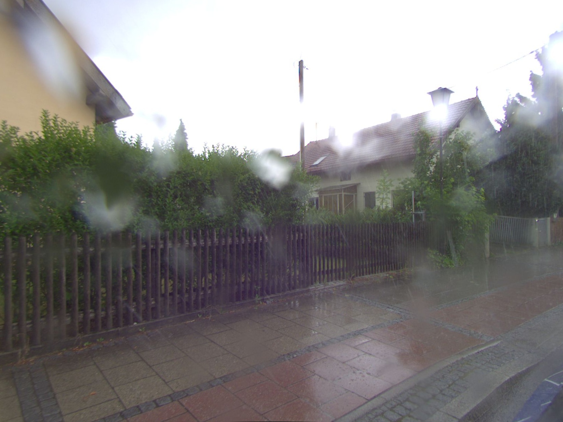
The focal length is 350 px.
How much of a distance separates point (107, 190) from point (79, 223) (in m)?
0.47

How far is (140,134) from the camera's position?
4.22 m

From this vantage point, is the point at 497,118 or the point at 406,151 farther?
the point at 406,151

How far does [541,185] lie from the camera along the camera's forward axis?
13.1 metres

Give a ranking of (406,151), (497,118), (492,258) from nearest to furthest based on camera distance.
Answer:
(492,258) → (497,118) → (406,151)

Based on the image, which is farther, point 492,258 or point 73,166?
point 492,258

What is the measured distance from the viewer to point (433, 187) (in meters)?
9.46

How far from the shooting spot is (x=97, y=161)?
380cm

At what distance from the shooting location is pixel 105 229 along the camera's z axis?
385 centimetres

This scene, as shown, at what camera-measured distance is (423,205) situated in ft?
28.8

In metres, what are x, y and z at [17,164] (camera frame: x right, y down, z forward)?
(-2.53, -0.43, 3.29)

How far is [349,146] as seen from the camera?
23434mm

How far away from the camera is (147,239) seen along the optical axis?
4216 millimetres

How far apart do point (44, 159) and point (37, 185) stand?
26 centimetres

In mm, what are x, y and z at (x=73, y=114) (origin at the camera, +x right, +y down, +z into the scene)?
(-4905, -2184, 8117)

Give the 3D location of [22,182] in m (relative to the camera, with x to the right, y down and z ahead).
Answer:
(-2.53, -0.27, 3.36)

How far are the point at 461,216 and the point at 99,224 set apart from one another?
26.2 ft

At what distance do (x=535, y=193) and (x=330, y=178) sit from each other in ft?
37.4

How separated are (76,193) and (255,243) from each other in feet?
8.21

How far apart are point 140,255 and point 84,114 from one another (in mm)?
5867

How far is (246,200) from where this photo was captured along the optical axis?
18.4ft

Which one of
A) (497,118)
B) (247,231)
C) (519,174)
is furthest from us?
(497,118)

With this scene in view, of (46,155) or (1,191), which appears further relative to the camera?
(46,155)
